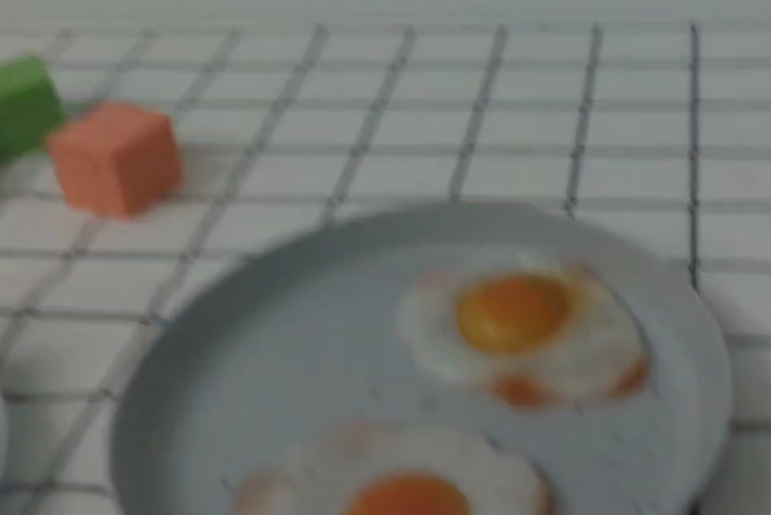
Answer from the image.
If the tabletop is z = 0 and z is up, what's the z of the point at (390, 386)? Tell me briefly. It's 0.0 cm up.
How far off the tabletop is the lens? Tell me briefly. The camera is at 26.1 cm.
